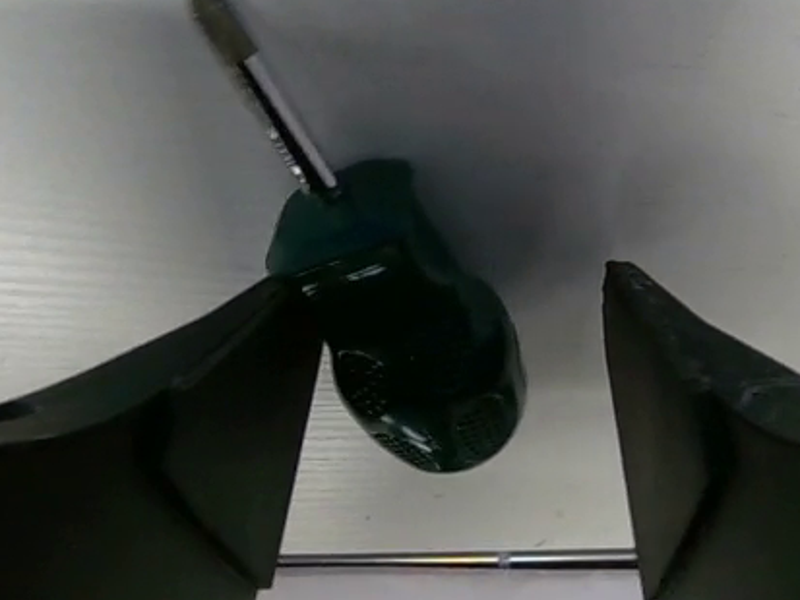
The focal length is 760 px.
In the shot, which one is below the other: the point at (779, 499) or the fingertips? In the shot, the point at (779, 499) is below the fingertips.
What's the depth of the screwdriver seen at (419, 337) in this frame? It's about 12.6cm away.
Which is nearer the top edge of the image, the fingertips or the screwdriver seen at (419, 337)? The fingertips are closer to the top edge than the screwdriver seen at (419, 337).
